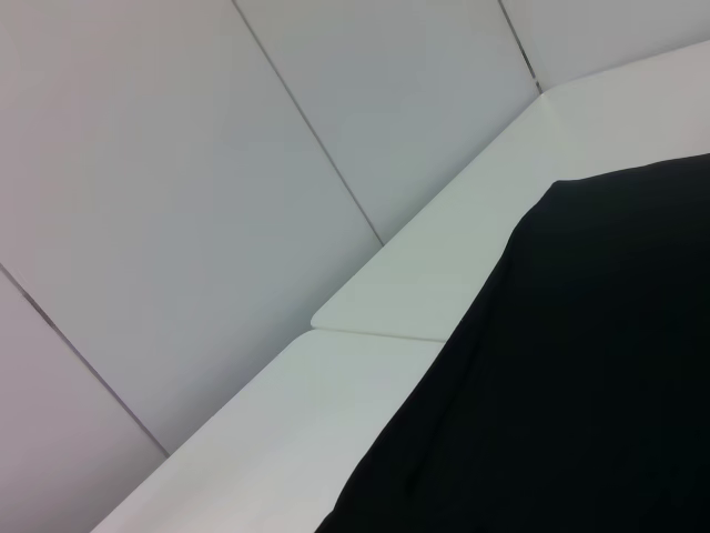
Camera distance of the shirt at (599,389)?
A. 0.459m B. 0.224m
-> A
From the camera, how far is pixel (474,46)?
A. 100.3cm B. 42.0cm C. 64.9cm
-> A
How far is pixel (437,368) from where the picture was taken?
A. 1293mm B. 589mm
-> B
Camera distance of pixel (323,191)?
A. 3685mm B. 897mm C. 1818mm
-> B
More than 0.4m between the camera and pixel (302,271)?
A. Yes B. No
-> A
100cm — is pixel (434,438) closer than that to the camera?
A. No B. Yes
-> B
